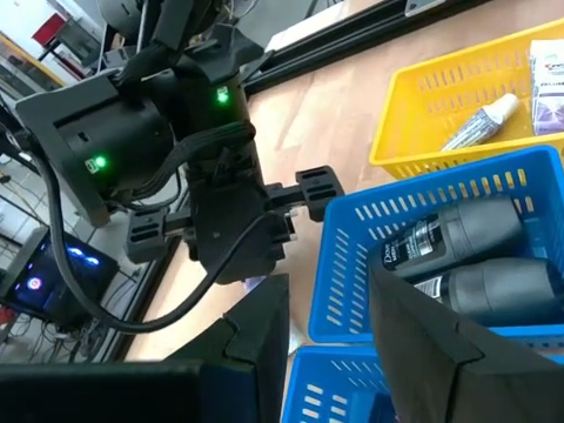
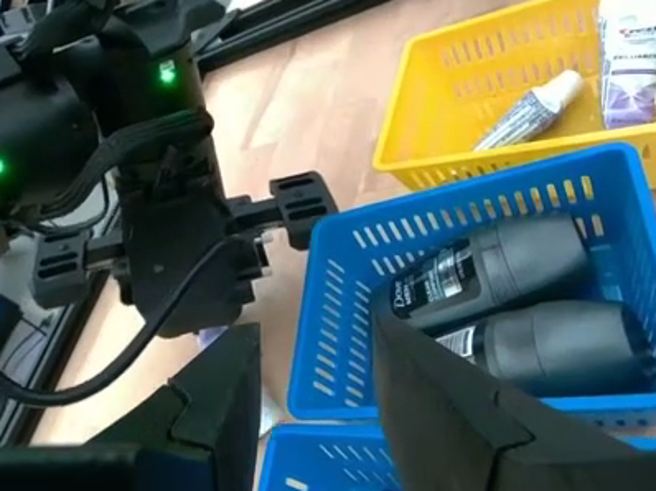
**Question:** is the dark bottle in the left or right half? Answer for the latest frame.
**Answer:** right

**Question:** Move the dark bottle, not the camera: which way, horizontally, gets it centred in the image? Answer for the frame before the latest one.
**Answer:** left

